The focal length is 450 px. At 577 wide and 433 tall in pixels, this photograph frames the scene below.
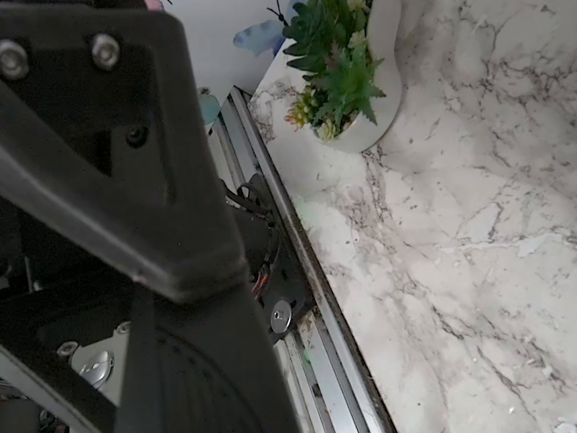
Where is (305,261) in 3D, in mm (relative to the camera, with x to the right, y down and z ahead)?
(13, 42, 436)

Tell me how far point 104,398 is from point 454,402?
0.236 meters

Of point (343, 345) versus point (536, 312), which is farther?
point (343, 345)

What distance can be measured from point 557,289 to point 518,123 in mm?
105

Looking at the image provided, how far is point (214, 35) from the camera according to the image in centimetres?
65.3

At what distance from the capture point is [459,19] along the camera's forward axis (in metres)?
0.386

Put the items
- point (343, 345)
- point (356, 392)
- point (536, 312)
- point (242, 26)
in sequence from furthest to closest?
point (242, 26) → point (343, 345) → point (356, 392) → point (536, 312)

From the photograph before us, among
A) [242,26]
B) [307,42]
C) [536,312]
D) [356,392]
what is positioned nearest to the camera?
[536,312]

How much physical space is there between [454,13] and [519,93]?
4.01 inches

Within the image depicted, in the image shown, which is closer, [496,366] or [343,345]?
[496,366]

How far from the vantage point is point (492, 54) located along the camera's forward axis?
0.349 meters

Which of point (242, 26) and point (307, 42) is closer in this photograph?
point (307, 42)

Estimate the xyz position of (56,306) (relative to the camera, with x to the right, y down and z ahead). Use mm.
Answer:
(-72, 26, 128)

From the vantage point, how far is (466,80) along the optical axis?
14.17 inches

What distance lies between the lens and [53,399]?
4.24 inches

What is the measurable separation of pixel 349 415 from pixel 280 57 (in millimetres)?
433

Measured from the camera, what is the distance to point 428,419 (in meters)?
0.291

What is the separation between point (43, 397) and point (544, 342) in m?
0.250

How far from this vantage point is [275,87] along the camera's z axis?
0.598 m

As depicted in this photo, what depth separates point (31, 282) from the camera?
0.129 m

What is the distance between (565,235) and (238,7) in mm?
516

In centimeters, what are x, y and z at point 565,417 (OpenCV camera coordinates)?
(13.6, 9.5, 23.9)

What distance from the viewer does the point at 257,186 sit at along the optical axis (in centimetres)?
53.0
